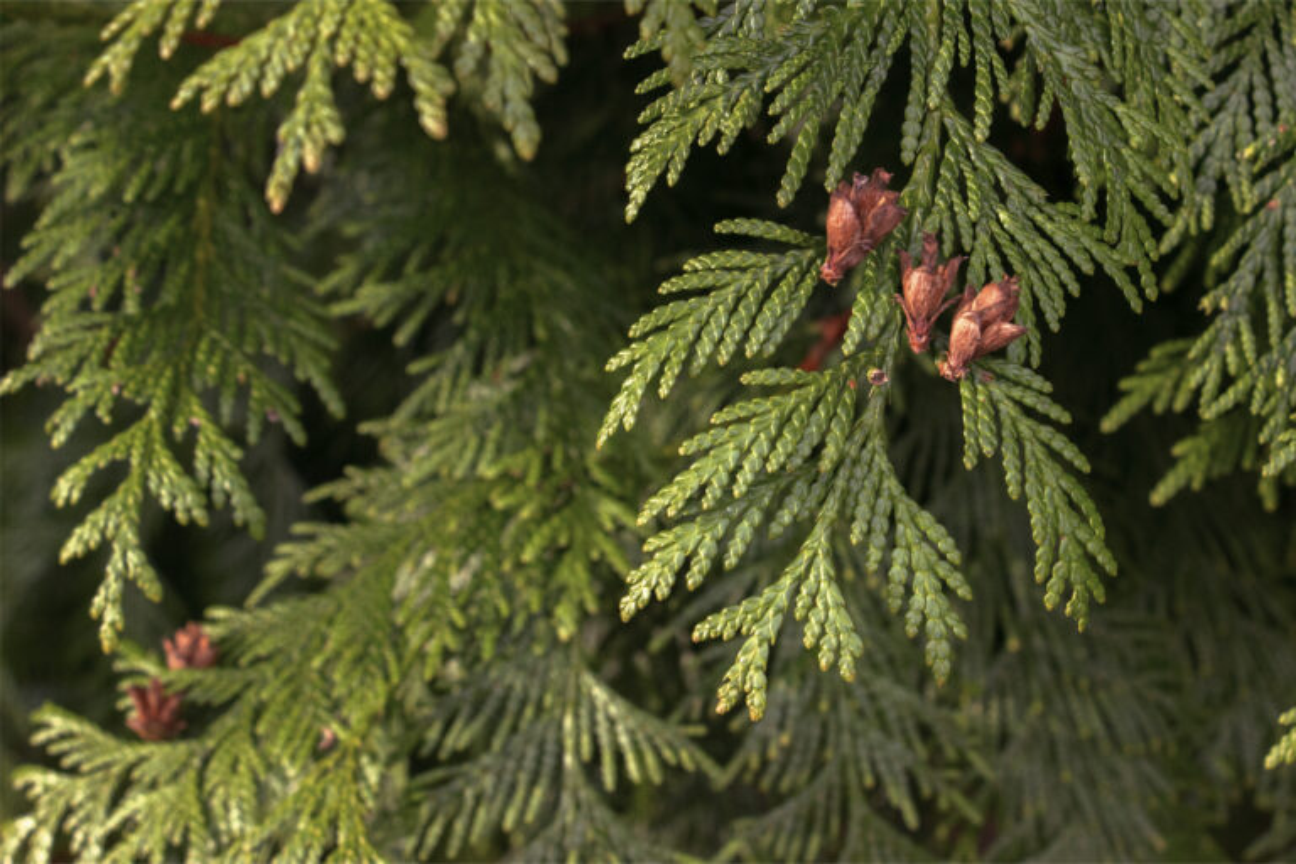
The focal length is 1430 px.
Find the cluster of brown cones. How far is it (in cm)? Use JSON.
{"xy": [918, 282], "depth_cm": 14.1}
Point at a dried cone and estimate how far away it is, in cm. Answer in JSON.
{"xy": [925, 291], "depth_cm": 14.1}
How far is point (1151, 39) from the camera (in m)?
0.155
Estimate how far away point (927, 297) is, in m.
0.141
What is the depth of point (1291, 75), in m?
0.162
